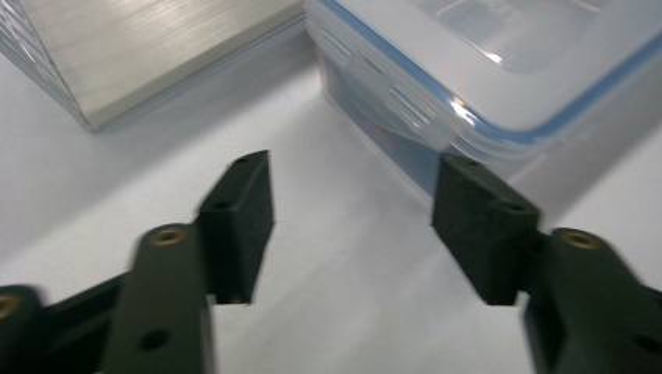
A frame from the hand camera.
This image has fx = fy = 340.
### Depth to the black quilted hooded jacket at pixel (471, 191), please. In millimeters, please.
I don't see a black quilted hooded jacket.

### Can you tell how far the spot at (252, 120) is from the camera in millimeters?
Roughly 196 millimetres from the viewpoint.

